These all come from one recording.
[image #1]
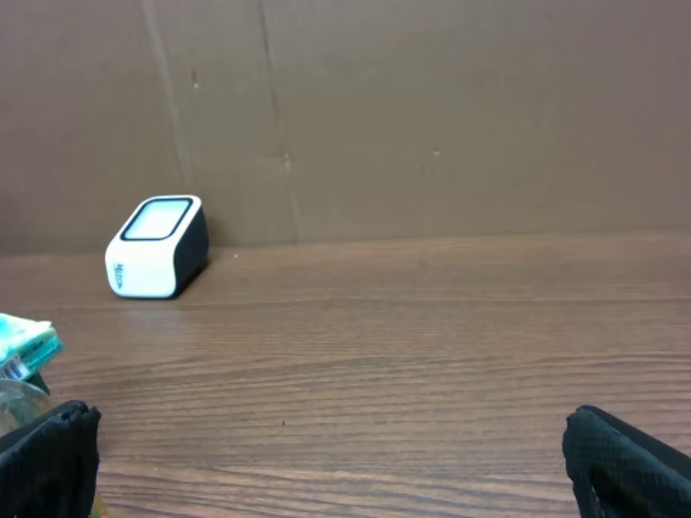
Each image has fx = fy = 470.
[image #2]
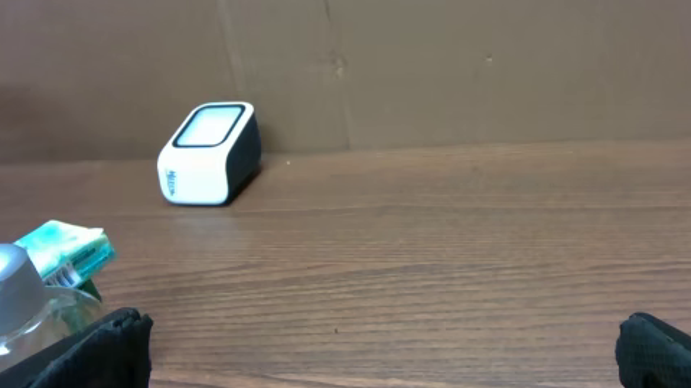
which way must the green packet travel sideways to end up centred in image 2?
right

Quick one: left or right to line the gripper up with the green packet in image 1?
left

